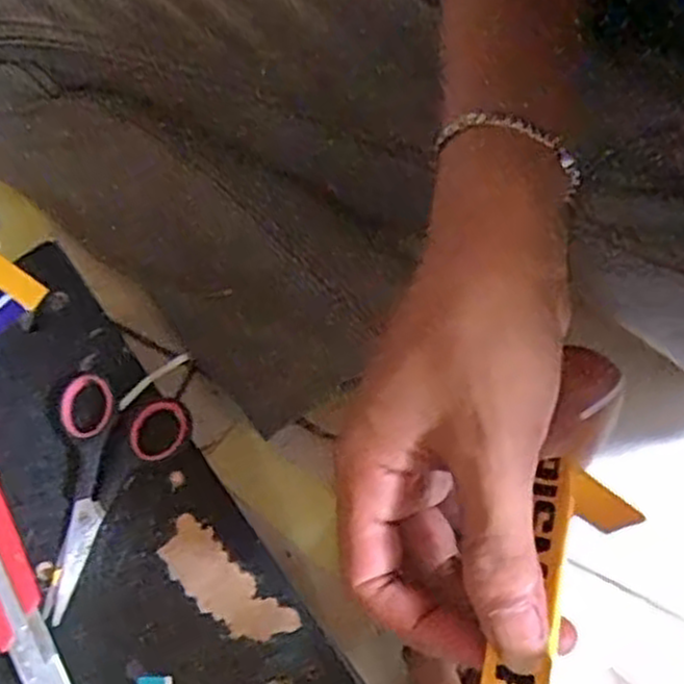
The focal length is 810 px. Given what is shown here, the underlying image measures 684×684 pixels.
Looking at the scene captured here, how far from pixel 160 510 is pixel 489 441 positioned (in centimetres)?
18.2

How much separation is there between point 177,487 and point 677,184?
259 millimetres

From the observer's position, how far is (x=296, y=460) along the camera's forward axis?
52.0 cm

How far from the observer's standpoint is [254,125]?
0.490m

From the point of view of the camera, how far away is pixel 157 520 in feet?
1.211

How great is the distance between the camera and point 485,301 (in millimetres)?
261

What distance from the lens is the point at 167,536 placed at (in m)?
0.368

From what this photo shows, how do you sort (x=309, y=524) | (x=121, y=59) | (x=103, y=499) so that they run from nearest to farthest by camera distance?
1. (x=103, y=499)
2. (x=121, y=59)
3. (x=309, y=524)

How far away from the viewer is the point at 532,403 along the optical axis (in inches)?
10.11

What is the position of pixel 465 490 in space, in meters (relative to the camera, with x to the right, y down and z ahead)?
(0.037, 0.046, 0.249)

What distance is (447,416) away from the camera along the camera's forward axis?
255 mm

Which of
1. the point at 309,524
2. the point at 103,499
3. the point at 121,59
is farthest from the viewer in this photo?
the point at 309,524

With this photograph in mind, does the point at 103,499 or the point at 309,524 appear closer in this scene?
the point at 103,499

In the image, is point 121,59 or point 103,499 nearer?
point 103,499

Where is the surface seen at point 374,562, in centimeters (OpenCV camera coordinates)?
(1.0, 7.4, 26.7)

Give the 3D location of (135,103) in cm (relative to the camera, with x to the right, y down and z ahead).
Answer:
(-11.6, -13.0, 46.2)

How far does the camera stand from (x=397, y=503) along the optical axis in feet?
0.885

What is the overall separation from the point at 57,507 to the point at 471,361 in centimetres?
21.7

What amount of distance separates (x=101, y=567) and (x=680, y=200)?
305 mm

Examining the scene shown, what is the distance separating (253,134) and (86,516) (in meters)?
0.247

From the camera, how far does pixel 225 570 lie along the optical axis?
14.49 inches

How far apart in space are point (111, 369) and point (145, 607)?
118 millimetres
